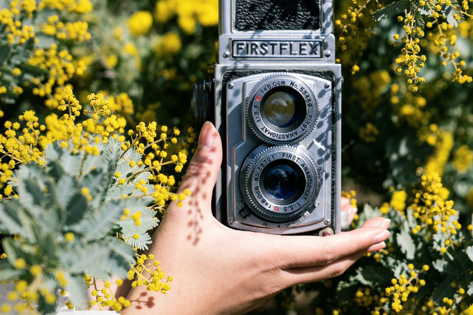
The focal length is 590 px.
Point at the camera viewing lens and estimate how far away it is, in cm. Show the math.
Position in the image: (282, 108)
Edge pixels: (246, 116), (316, 100)
Apparent span = √((316 - 246)² + (116 - 100)²) = 72 px
Physical span ≈ 4.2 cm
Depth = focal length × physical span / apparent span = 590 × 4.2 / 72 = 34.4 cm
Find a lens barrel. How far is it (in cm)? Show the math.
Position in the image: (279, 182)
Edge pixels: (240, 189), (319, 174)
Apparent span = √((319 - 240)² + (189 - 174)²) = 80 px
Physical span ≈ 4.7 cm
Depth = focal length × physical span / apparent span = 590 × 4.7 / 80 = 34.7 cm
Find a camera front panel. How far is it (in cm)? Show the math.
Position in the image: (279, 150)
Edge pixels: (277, 72), (281, 233)
Apparent span = √((281 - 277)² + (233 - 72)²) = 161 px
Physical span ≈ 9.5 cm
Depth = focal length × physical span / apparent span = 590 × 9.5 / 161 = 34.8 cm
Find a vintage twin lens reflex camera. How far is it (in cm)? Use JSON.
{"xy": [275, 84], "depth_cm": 33.8}
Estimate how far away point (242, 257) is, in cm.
32.9
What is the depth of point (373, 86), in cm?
45.2
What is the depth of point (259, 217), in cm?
34.4
